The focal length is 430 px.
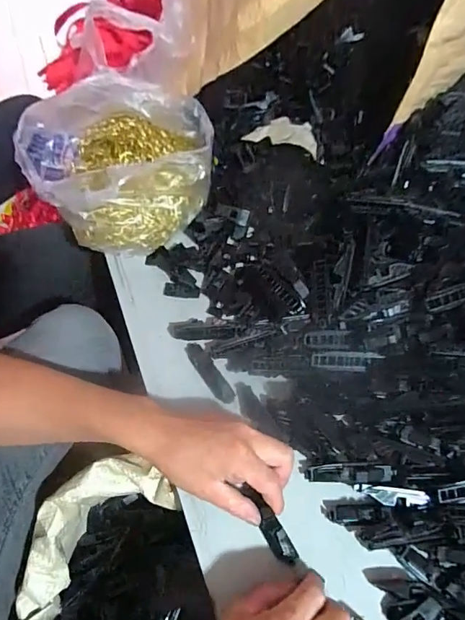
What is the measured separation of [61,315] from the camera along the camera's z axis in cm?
52.6

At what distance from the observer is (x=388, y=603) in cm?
33.9

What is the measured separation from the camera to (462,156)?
1.774 ft

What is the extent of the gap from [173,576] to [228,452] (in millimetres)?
254

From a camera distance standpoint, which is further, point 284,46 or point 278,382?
point 284,46

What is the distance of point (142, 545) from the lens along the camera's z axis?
49.3 centimetres

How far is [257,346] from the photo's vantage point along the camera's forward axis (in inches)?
19.20

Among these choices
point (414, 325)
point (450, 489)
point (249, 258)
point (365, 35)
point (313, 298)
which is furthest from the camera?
point (365, 35)

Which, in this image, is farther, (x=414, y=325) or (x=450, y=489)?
(x=414, y=325)

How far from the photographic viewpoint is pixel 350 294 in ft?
1.65

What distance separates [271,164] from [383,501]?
17.31 inches

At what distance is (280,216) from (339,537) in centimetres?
38.9

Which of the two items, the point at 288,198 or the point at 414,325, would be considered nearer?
the point at 414,325

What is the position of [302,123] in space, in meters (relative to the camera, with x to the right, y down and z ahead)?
(0.084, -0.214, 0.646)

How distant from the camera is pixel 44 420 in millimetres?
386

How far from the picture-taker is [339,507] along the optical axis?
1.278ft

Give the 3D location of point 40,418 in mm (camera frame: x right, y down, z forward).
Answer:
(-184, 106, 386)

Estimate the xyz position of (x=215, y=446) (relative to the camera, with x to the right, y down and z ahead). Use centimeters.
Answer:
(-1.5, 12.1, 35.2)

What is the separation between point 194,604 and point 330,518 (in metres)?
0.22

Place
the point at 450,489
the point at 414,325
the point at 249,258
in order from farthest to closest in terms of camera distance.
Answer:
the point at 249,258
the point at 414,325
the point at 450,489

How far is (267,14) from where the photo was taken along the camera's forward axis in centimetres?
56.7

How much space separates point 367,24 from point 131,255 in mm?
383

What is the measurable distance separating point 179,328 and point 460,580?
1.218ft
